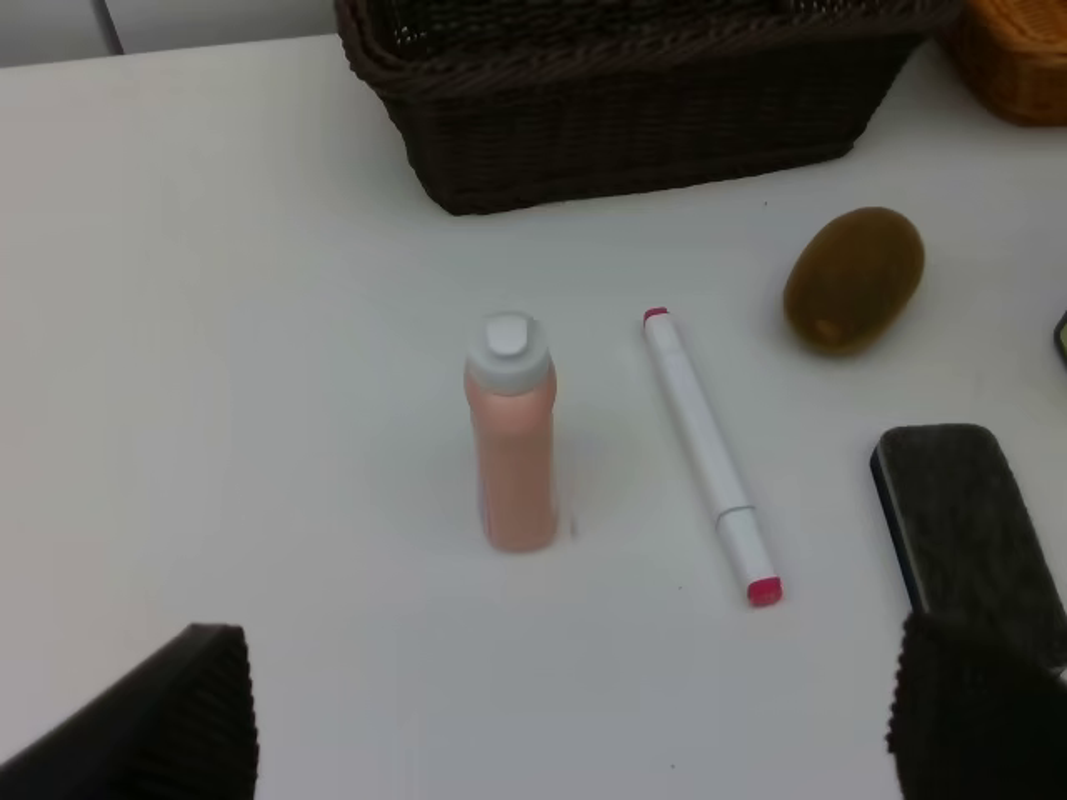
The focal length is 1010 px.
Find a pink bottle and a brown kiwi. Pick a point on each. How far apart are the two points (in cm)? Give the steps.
Pink bottle: at (509, 379), depth ≈ 34.8 cm
Brown kiwi: at (854, 279), depth ≈ 46.2 cm
Gap across the image ≈ 16.1 cm
Depth gap = 46.2 - 34.8 = 11.4 cm
Total distance = √(gap across the image² + depth gap²) = √(16.1² + 11.4²) = 19.7 cm
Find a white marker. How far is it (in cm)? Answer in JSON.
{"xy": [731, 509], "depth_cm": 42.5}
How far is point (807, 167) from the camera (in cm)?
57.7
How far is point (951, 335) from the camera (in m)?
0.504
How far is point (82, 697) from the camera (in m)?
0.397
